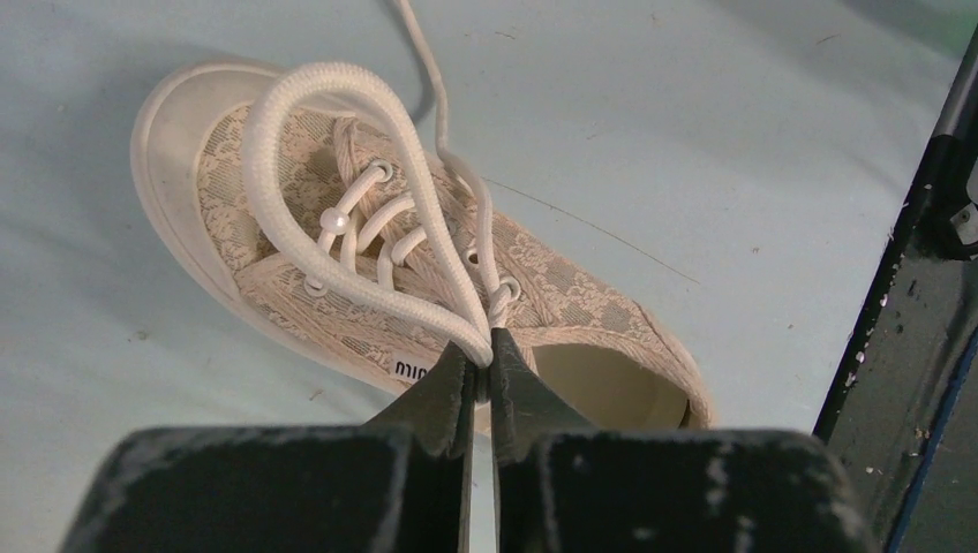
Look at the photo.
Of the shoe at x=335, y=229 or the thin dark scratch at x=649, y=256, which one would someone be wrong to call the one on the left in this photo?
The thin dark scratch.
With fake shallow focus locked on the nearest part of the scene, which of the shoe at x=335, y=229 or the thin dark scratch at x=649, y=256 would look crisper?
The shoe.
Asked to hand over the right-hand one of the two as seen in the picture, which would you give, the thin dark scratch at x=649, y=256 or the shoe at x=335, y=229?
The thin dark scratch.
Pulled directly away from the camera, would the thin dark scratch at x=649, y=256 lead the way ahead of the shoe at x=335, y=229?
Yes.
